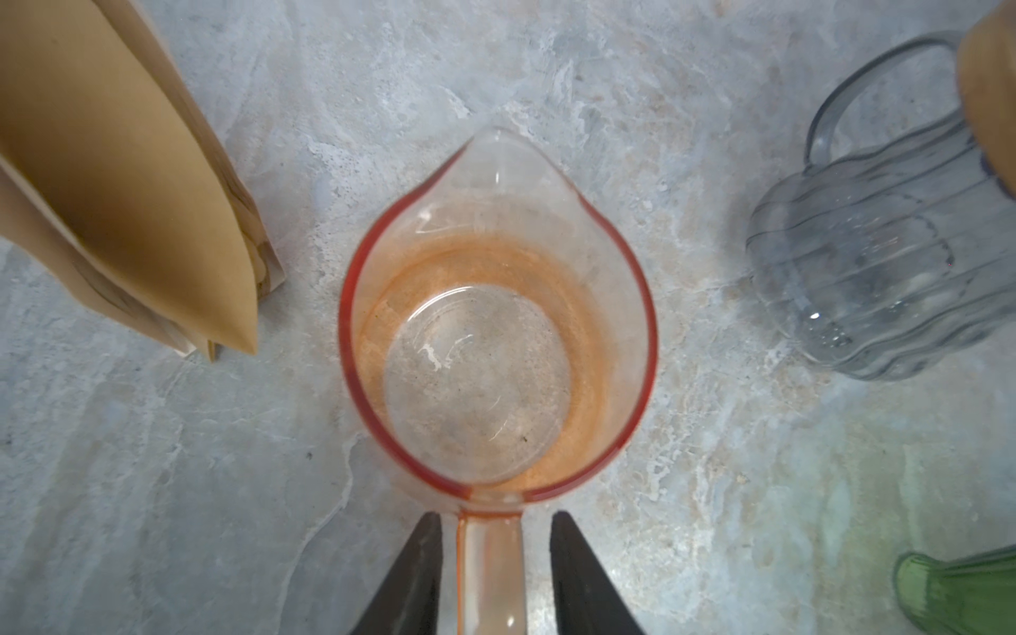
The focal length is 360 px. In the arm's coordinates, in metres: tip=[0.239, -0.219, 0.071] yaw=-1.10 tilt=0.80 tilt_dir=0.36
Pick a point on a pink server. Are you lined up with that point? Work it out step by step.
Pink server: at (478, 384)
Spot straight below the gripper: (497, 531)
Gap right in the picture: about -0.002 m
Gap up in the picture: about 0.047 m
Picture right, in the arm's axes = (cos(yaw), sin(yaw)) = (cos(-1.10), sin(-1.10)) = (0.454, -0.891)
Picture up, in the arm's axes = (-sin(yaw), cos(yaw)) = (0.891, 0.454)
Move = gap right * picture right + gap up * picture up = -0.002 * (0.454, -0.891) + 0.047 * (0.891, 0.454) = (0.041, 0.023) m
Goal = tip + move = (0.239, -0.219) + (0.041, 0.023) = (0.280, -0.196) m
Distance to move = sqrt(0.041^2 + 0.023^2) = 0.047 m
Lined up (within 0.02 m)? 0.047 >= 0.02, so no
